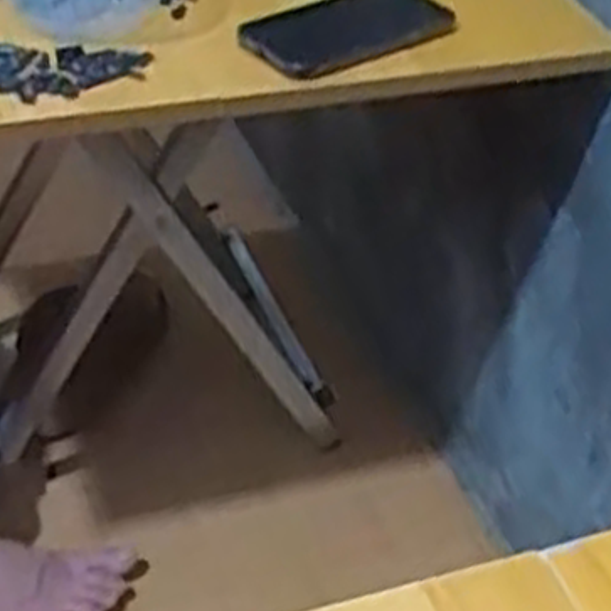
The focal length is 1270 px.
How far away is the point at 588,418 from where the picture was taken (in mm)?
1012

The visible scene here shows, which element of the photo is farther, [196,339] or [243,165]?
[243,165]

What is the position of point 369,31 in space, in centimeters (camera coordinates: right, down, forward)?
(4.4, -18.8, 88.7)

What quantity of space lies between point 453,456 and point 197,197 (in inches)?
20.44

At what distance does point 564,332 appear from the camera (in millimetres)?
1049

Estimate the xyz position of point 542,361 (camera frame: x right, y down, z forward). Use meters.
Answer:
(0.205, 0.048, 1.086)

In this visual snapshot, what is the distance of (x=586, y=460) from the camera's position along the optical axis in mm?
1013

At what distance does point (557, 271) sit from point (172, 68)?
0.384 meters

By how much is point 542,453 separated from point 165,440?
39.7 centimetres

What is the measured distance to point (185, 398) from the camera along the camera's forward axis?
132.5 cm

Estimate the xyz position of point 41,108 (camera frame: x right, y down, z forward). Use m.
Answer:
(-0.161, -0.119, 0.788)

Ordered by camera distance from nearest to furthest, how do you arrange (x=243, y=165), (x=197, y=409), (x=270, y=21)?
(x=270, y=21), (x=197, y=409), (x=243, y=165)

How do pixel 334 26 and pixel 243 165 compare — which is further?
pixel 243 165

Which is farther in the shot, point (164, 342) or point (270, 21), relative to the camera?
point (164, 342)

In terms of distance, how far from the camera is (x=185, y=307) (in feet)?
4.504

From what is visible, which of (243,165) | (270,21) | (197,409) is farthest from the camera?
(243,165)

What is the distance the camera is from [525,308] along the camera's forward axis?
1109mm

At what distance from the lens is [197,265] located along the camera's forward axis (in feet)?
3.457

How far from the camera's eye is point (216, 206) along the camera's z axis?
1.606 m

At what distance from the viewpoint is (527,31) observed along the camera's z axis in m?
0.869

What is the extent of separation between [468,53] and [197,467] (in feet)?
1.816

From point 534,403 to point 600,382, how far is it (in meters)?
0.114

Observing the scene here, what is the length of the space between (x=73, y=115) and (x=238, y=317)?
1.053ft
